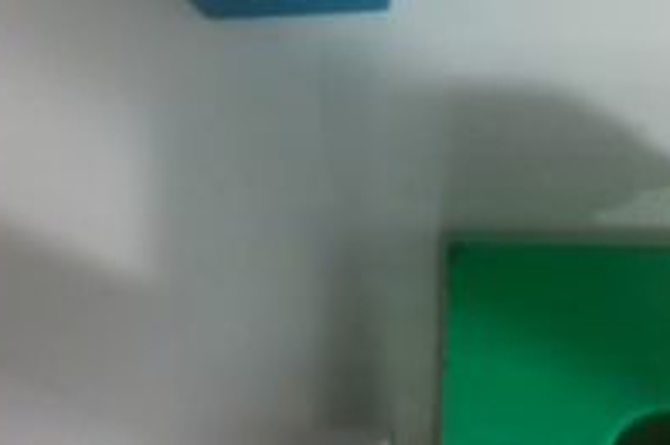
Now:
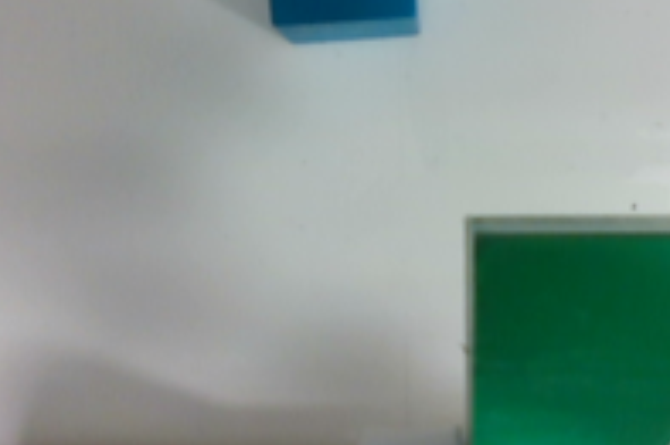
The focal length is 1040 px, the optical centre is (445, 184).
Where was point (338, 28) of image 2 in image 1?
out of view
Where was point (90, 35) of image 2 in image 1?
out of view
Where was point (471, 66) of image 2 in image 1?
[459, 56]
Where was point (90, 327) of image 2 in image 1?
out of view
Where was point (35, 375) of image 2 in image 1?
out of view
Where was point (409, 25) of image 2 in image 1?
out of view
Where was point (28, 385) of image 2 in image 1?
out of view
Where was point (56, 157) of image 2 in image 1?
out of view
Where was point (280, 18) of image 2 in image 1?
out of view
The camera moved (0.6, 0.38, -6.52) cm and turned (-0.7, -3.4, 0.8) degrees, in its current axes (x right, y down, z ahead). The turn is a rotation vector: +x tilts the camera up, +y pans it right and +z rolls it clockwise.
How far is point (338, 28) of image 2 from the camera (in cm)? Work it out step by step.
Same point in image 1: out of view, so can't triangulate
Estimated depth ≈ 21.2 cm
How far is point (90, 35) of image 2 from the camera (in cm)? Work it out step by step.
Same point in image 1: out of view, so can't triangulate
Estimated depth ≈ 23.3 cm
